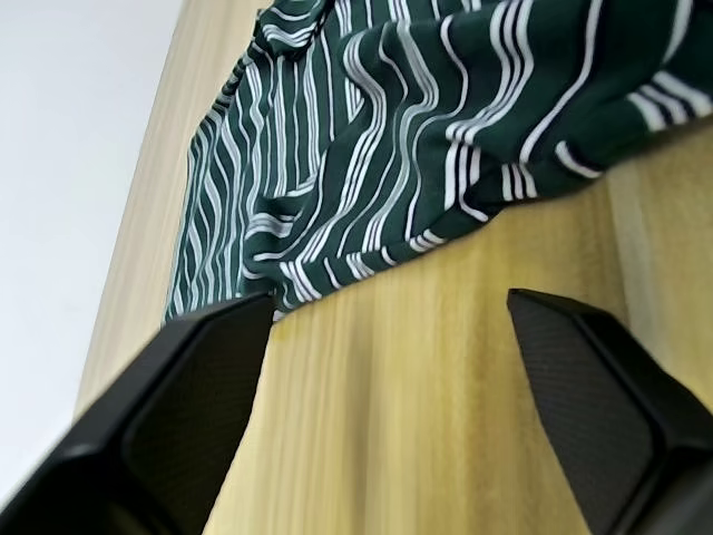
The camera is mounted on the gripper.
(1) How far away from the viewer does the point at [505, 71] sit?
Solution: 103mm
(2) how far away is the point at [368, 57] from the camera in this shot
Solution: 139mm
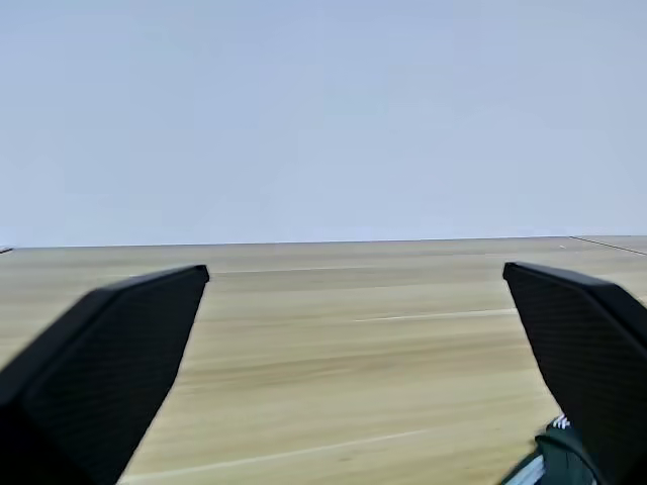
(3) How far away from the viewer does the point at [41, 318] sit?
Solution: 392mm
(4) how far away is the point at [224, 375] from the camera in this shot
Solution: 303mm
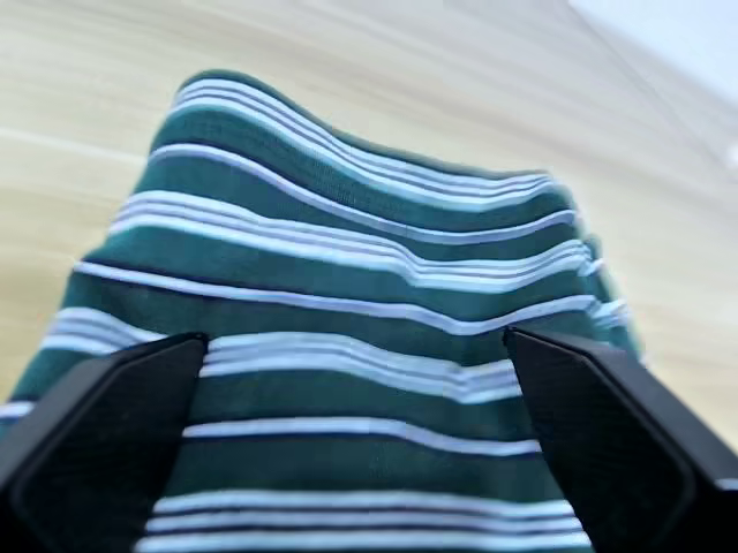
(5) How far away from the viewer does the point at [258, 128] sit?
Solution: 149mm
(6) how far away is the point at [158, 307] from the camera in this shot
Solution: 107mm
